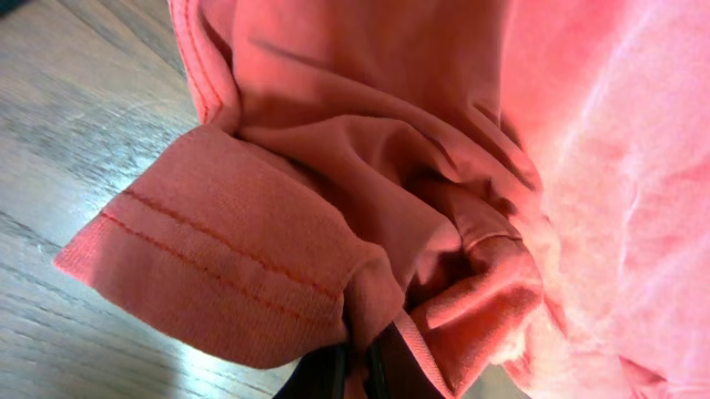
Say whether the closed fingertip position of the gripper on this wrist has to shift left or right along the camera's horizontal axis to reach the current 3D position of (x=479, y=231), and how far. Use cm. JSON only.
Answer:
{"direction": "right", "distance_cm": 5.3}

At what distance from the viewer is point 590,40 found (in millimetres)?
170

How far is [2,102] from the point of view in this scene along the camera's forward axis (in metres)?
0.12

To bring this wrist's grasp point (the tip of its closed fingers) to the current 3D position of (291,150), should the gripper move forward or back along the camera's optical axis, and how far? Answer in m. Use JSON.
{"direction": "forward", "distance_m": 0.042}

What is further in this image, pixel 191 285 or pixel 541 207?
pixel 541 207

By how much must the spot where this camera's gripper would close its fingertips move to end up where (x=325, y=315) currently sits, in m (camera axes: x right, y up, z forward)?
(-0.006, 0.009, -0.017)

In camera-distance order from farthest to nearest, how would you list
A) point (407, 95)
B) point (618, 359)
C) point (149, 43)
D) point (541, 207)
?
point (618, 359), point (541, 207), point (407, 95), point (149, 43)

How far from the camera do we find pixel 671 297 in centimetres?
22.2

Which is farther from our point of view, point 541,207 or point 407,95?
point 541,207

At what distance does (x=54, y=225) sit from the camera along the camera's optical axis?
0.13 meters

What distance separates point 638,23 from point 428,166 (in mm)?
131

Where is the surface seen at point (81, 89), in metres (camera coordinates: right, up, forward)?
(-0.096, 0.039, 0.124)

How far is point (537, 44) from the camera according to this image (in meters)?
0.17

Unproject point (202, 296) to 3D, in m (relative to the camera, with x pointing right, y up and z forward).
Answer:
(-0.035, -0.021, 0.080)

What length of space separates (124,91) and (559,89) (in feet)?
0.62

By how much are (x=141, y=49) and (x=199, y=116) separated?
0.03 m

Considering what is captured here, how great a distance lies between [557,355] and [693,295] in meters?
0.10

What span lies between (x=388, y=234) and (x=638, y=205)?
16.5 cm

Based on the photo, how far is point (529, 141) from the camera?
0.18 meters

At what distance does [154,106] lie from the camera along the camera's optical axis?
0.13 metres

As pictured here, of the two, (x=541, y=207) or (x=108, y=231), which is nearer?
(x=108, y=231)

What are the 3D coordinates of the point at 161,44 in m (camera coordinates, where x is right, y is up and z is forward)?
(-0.070, 0.056, 0.128)

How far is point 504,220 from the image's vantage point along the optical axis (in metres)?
0.16

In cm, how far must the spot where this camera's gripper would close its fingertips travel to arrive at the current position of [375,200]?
5.5

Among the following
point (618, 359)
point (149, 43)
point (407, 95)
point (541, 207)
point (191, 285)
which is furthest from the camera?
point (618, 359)

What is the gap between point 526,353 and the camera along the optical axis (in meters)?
0.20

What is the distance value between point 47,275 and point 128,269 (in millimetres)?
86
